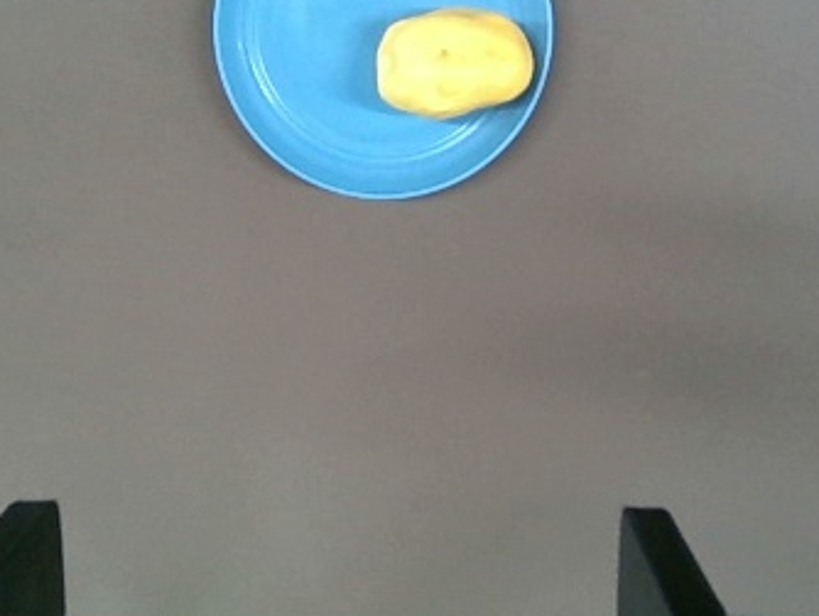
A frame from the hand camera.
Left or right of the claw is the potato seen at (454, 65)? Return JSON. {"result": "right"}
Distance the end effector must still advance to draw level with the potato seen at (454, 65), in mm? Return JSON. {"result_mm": 385}
